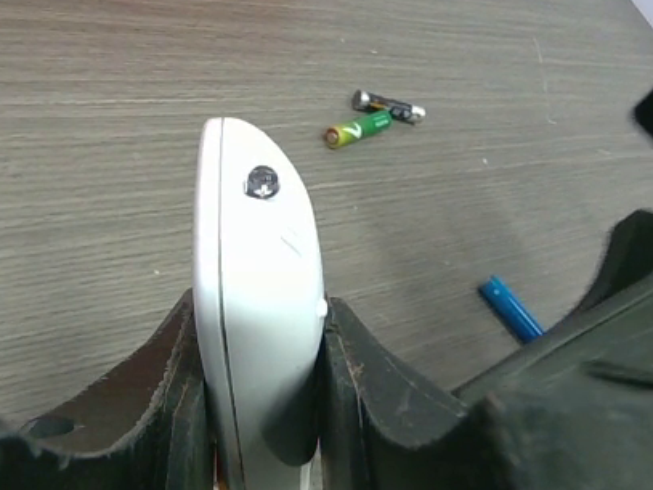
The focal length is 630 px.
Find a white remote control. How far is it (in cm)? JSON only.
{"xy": [257, 314], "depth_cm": 8.8}
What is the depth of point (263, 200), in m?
0.093
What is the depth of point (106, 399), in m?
0.088
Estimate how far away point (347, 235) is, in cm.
28.3
